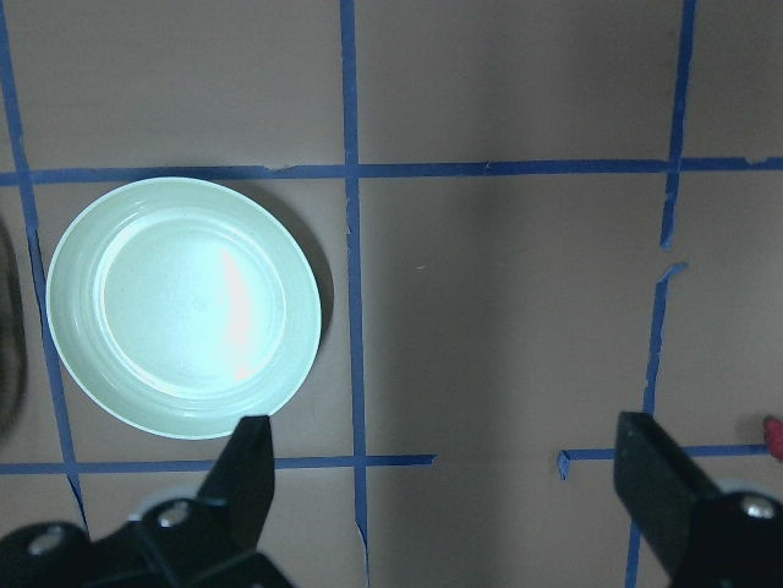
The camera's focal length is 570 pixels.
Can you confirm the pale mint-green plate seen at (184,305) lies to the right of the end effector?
No
